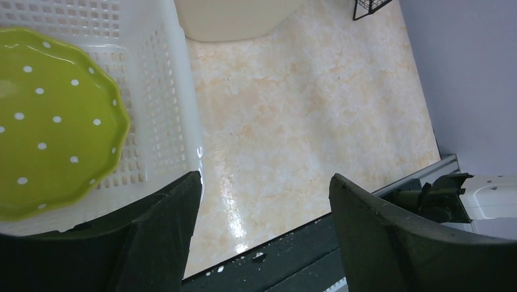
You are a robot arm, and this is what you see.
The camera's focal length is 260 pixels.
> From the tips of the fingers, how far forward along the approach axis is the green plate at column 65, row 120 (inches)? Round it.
~5 inches
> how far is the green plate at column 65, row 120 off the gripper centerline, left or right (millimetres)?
left: 220 millimetres
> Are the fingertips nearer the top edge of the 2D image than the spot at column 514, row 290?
yes
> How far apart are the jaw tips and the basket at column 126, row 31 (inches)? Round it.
~11 inches
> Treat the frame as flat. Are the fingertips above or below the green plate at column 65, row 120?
below
